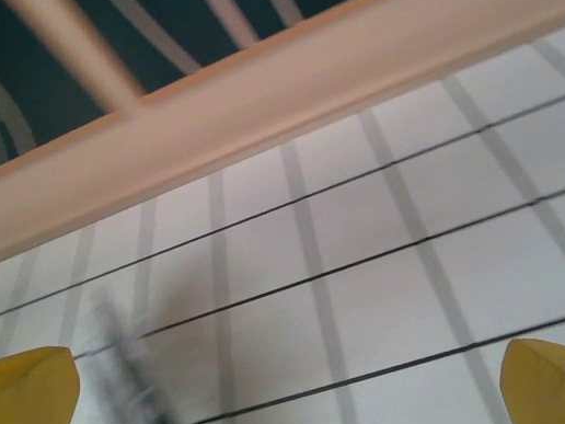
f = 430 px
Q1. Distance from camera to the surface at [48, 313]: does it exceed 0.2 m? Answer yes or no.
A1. yes

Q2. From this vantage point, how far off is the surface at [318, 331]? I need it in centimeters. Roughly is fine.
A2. 37

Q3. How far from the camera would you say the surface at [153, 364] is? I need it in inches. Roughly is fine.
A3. 16

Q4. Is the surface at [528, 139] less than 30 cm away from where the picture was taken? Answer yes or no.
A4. no

